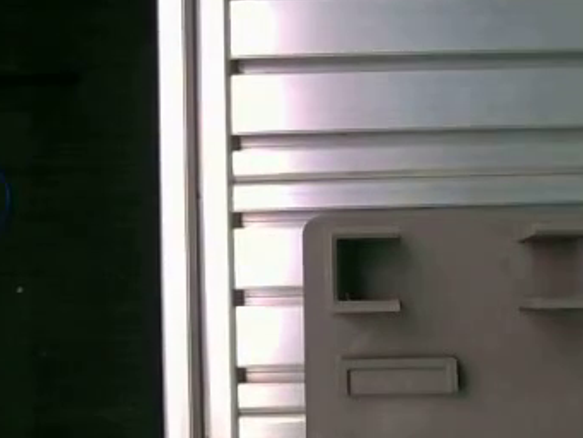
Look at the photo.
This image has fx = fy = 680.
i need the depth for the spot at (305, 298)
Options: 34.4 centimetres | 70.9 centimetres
34.4 centimetres
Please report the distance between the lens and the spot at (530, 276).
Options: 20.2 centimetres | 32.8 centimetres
32.8 centimetres
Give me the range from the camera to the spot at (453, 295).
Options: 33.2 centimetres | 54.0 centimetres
33.2 centimetres
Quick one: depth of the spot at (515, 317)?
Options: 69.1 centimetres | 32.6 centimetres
32.6 centimetres
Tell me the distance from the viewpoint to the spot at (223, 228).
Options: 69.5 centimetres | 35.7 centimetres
35.7 centimetres
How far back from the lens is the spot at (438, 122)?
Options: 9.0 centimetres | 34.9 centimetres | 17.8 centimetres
34.9 centimetres
